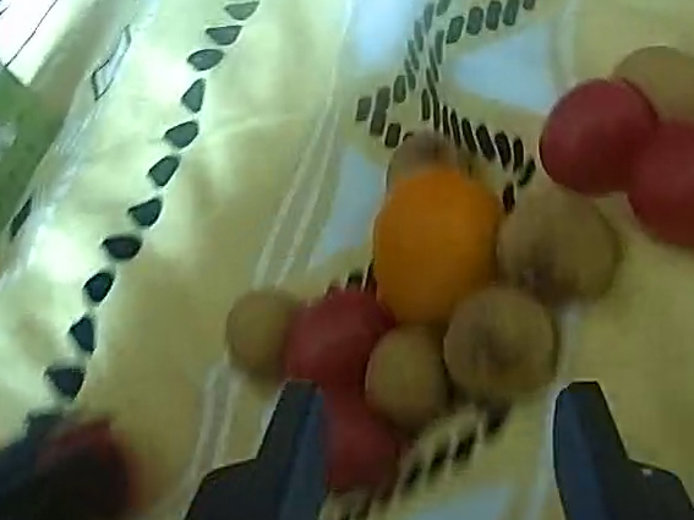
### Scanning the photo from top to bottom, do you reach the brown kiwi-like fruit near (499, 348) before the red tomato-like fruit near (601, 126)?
No.

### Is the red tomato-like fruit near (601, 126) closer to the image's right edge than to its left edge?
Yes.

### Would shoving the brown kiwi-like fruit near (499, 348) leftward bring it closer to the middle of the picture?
Yes.

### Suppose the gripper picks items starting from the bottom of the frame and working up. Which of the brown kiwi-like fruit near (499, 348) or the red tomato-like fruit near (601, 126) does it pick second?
The red tomato-like fruit.

